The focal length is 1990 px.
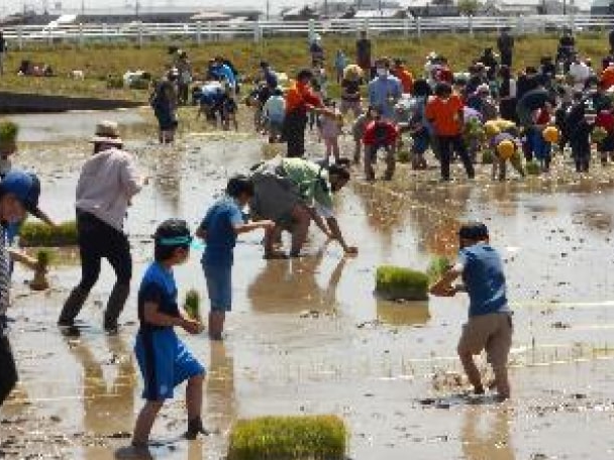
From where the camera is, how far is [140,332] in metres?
11.5

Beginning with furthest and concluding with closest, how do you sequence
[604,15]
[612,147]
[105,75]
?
[604,15]
[105,75]
[612,147]

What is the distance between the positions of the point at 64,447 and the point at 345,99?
23.2 m

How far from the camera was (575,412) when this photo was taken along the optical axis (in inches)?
488

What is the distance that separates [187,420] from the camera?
39.6ft

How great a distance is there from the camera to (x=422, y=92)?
28.1 metres

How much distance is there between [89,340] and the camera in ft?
50.0

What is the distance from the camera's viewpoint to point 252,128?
36872 millimetres

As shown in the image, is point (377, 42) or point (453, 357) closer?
point (453, 357)

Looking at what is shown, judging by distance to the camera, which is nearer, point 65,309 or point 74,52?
point 65,309

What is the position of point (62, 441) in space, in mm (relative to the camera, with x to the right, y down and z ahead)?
(-1441, 1245, 11682)

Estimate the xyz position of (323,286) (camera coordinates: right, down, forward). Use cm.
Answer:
(15, 52, 1795)

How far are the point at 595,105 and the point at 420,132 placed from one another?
9.54 feet

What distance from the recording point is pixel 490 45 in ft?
185

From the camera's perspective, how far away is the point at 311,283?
714 inches

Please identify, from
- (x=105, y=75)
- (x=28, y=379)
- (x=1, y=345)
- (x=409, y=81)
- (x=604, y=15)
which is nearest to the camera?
(x=1, y=345)

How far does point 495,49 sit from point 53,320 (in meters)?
40.3

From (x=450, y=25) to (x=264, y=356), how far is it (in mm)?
45235

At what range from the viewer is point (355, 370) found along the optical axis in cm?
1397

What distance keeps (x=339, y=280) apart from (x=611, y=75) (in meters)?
19.5

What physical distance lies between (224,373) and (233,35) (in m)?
45.0

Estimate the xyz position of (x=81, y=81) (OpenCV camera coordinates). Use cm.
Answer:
(-535, -353, 4701)
